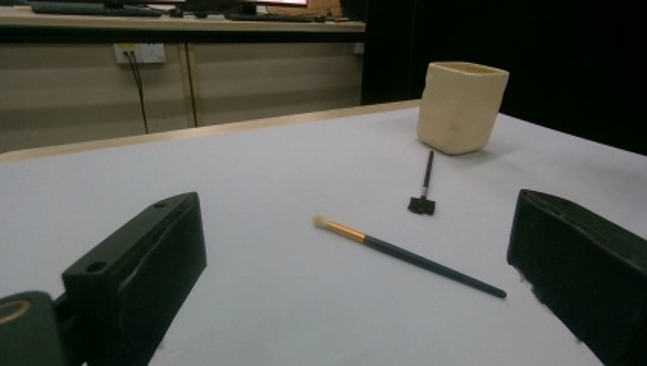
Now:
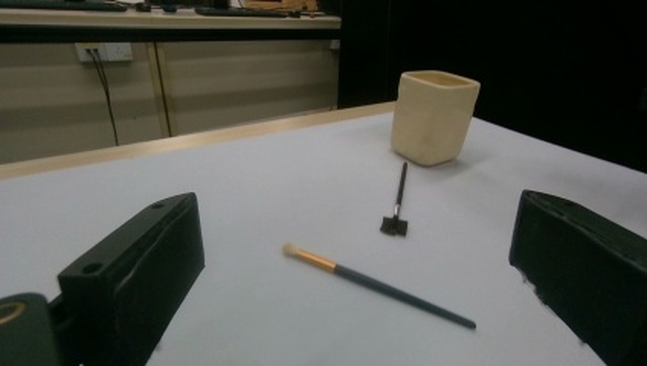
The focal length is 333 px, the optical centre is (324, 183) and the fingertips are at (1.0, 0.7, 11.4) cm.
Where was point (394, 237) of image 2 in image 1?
[421, 215]
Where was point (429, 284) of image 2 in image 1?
[458, 257]
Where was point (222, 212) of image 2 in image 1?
[250, 190]
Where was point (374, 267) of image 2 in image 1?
[403, 240]
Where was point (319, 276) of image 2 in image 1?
[348, 246]
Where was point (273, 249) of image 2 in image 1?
[304, 221]
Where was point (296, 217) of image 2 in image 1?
[325, 195]
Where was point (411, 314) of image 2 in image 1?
[440, 283]
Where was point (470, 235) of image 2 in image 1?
[498, 216]
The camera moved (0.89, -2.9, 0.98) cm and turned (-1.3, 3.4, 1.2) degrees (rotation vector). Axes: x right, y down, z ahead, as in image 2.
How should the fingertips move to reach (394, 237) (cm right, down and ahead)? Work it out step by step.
In image 1: (421, 215)
Lens distortion: small
With the camera's turn undone = (421, 215) rotated by (1.3, -3.4, -1.2) degrees = (400, 205)
Parallax in y = 205 - 237 = -32 px
Pixels from centre = 205 - 183 = 22 px
Depth = (focal length * move down - pixels from centre * move ahead) / parallax = (333 * (-2.9) - 22 * 0.98) / (-32) = (-965.7 - 21.56) / (-32) = -987.26 / (-32) = 30.9 cm
Right of the camera = (x - centre x) * depth / focal length = (394 - 324) * 30.9 / 333 = 6.5 cm
Down from the camera = (y - centre y) * depth / focal length = (237 - 183) * 30.9 / 333 = 5.0 cm
From the fingertips = (right, down, depth) - fingertips = (6.5, 5.0, 30.9) - (1.0, 0.7, 11.4) = (5.5, 4.3, 19.5) cm
Would closing now pinch that exact spot? no
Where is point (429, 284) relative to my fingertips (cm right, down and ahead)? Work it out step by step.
In image 1: (458, 257)
Lens distortion: small
With the camera's turn undone = (458, 257) rotated by (1.3, -3.4, -1.2) degrees = (436, 245)
Parallax in y = 245 - 284 = -39 px
Pixels from centre = 245 - 183 = 62 px
Depth = (focal length * move down - pixels from centre * move ahead) / parallax = (333 * (-2.9) - 62 * 0.98) / (-39) = (-965.7 - 60.76) / (-39) = -1026.46 / (-39) = 26.3 cm
Right of the camera = (x - centre x) * depth / focal length = (429 - 324) * 26.3 / 333 = 8.3 cm
Down from the camera = (y - centre y) * depth / focal length = (284 - 183) * 26.3 / 333 = 8.0 cm
From the fingertips = (right, down, depth) - fingertips = (8.3, 8.0, 26.3) - (1.0, 0.7, 11.4) = (7.3, 7.3, 14.9) cm
Would closing now pinch that exact spot? no
